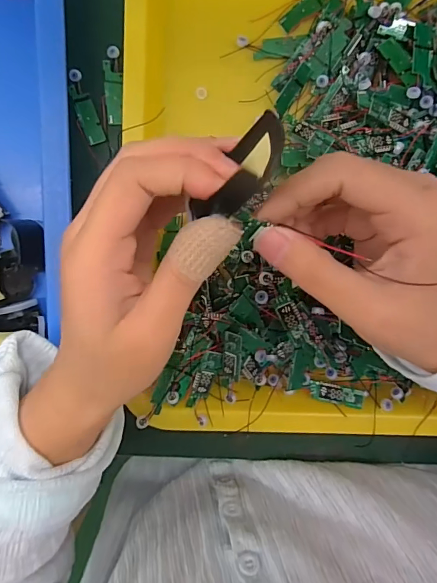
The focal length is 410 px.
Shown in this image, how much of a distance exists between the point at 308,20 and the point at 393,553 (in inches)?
12.92

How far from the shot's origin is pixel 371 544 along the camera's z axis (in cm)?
24.3

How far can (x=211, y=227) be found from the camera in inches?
5.64

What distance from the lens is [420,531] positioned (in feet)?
0.770

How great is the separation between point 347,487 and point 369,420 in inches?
1.69

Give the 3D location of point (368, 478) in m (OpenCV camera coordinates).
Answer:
(0.099, 0.120, 0.284)

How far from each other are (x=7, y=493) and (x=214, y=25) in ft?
0.965

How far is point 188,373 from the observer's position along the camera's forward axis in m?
0.280

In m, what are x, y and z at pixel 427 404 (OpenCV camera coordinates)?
(0.140, 0.074, 0.283)

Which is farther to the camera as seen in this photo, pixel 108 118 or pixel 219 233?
pixel 108 118

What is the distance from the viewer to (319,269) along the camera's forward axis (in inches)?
6.13

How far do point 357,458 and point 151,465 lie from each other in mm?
176

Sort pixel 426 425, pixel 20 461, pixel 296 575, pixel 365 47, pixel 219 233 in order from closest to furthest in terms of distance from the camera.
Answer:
pixel 219 233 → pixel 20 461 → pixel 296 575 → pixel 365 47 → pixel 426 425

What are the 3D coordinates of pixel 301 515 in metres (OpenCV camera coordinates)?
(0.052, 0.136, 0.271)

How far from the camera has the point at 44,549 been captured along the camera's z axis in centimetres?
25.6

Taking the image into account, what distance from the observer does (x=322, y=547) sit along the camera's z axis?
9.74 inches

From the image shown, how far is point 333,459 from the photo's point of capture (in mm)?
312

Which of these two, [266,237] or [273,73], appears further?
[273,73]

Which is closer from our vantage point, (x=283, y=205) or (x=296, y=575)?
(x=283, y=205)

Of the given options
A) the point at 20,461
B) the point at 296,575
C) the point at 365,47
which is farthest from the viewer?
the point at 365,47

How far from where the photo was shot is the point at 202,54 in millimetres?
264

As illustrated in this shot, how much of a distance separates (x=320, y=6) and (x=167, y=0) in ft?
0.342

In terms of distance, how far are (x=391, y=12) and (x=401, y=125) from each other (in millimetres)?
78
